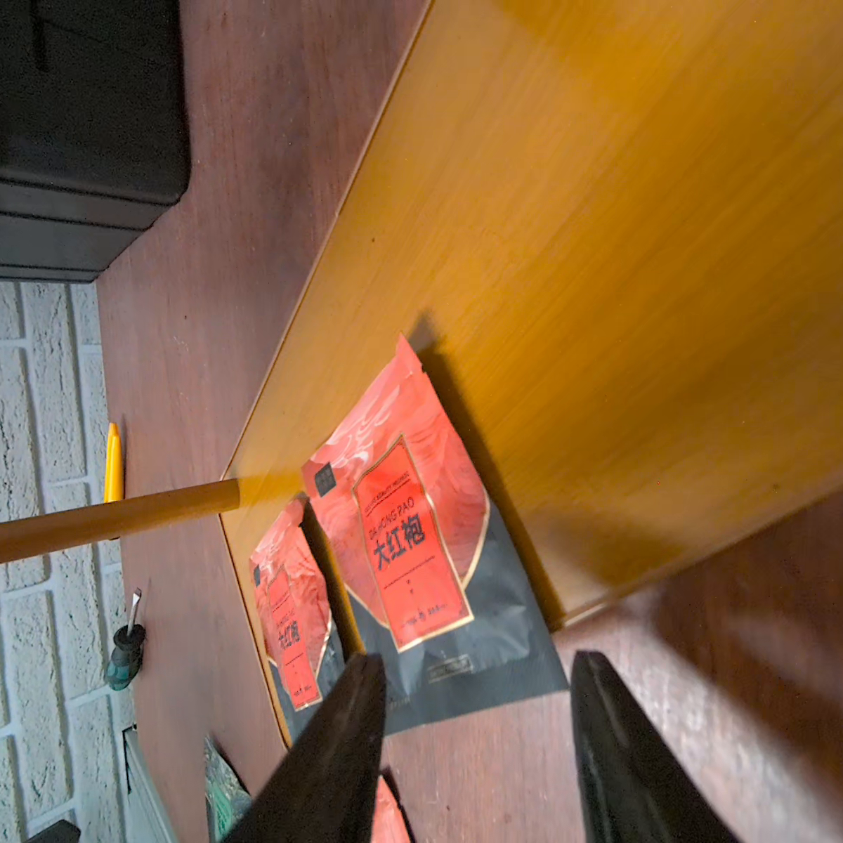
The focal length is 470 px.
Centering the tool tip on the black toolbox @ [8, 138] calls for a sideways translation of 22.6 cm left.
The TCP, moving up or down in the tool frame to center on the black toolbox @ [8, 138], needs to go 9.7 cm up.
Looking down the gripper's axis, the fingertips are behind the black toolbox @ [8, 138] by 19.0 cm.
